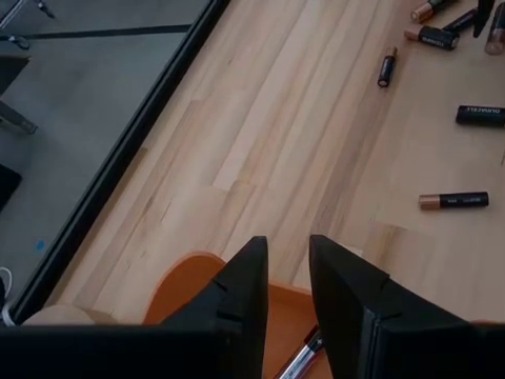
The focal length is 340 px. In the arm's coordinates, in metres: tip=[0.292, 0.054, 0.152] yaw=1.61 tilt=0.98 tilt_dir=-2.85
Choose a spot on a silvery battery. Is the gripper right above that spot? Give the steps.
Silvery battery: pixel (302, 353)
Spot straight below the gripper: (348, 339)
Error right in the picture: about -0.030 m
Error up in the picture: about -0.009 m
Picture right, in the arm's axes = (cos(yaw), sin(yaw)) = (cos(1.61), sin(1.61)) = (-0.039, 0.999)
Picture up, in the arm's axes = (-sin(yaw), cos(yaw)) = (-0.999, -0.039)
Move = error right * picture right + error up * picture up = -0.030 * (-0.039, 0.999) + (-0.009) * (-0.999, -0.039) = (0.010, -0.030) m
Target = tip + move = (0.292, 0.054) + (0.010, -0.030) = (0.302, 0.024) m
Length of the move = sqrt(0.010^2 + (-0.030)^2) = 0.032 m
Lined up (within 0.02 m)? 0.032 >= 0.02, so no
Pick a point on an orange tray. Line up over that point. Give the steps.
Orange tray: pixel (186, 284)
Spot straight below the gripper: (348, 339)
Error right in the picture: about -0.093 m
Error up in the picture: about 0.030 m
Picture right, in the arm's axes = (cos(yaw), sin(yaw)) = (cos(1.61), sin(1.61)) = (-0.039, 0.999)
Picture up, in the arm's axes = (-sin(yaw), cos(yaw)) = (-0.999, -0.039)
Move = error right * picture right + error up * picture up = -0.093 * (-0.039, 0.999) + 0.030 * (-0.999, -0.039) = (-0.026, -0.094) m
Target = tip + move = (0.292, 0.054) + (-0.026, -0.094) = (0.266, -0.040) m
Length of the move = sqrt((-0.026)^2 + (-0.094)^2) = 0.098 m
Already lined up (within 0.02 m)? 0.098 >= 0.02, so no
